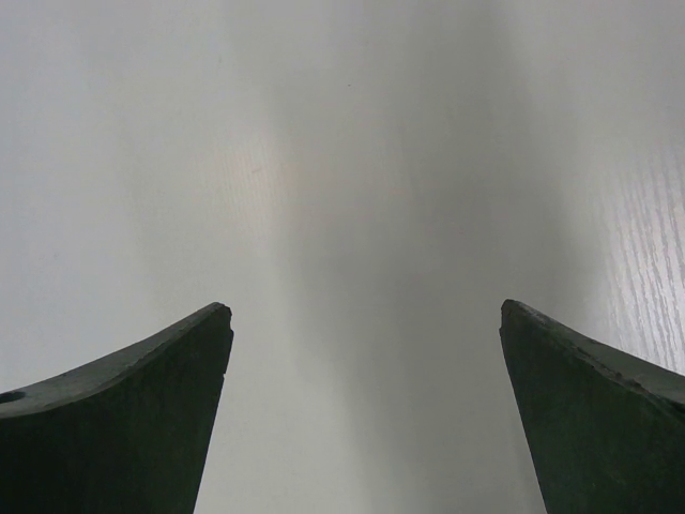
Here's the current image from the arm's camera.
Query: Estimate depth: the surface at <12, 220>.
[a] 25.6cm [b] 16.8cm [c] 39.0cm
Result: [c]
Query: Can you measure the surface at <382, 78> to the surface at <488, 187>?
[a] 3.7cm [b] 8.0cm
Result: [b]
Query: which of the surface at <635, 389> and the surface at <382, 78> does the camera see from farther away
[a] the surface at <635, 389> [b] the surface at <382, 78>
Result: [b]
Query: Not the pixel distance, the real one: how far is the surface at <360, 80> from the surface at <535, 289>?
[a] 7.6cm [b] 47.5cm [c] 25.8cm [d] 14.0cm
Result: [d]
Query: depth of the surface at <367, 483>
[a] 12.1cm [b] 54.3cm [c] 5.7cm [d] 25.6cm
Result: [d]
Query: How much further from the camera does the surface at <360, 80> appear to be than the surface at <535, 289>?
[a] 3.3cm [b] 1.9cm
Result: [a]
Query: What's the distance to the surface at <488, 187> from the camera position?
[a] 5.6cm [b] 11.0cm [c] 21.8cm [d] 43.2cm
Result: [c]
